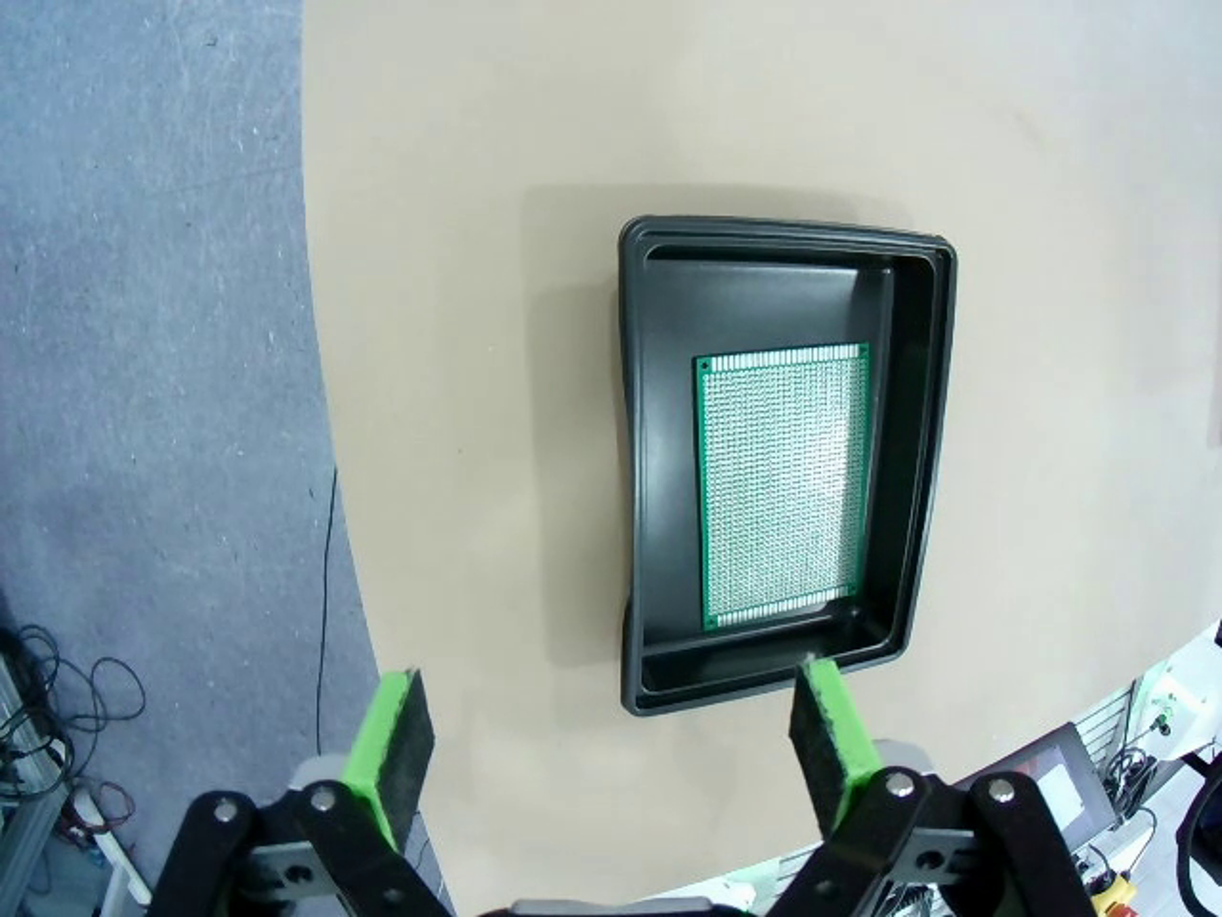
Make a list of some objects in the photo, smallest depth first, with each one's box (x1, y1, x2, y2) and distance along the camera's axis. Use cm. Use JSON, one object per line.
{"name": "black plastic tray", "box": [619, 216, 957, 714], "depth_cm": 24.9}
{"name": "green perforated circuit board", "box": [695, 344, 871, 629], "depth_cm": 27.9}
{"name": "black cable", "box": [1104, 724, 1159, 821], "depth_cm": 73.9}

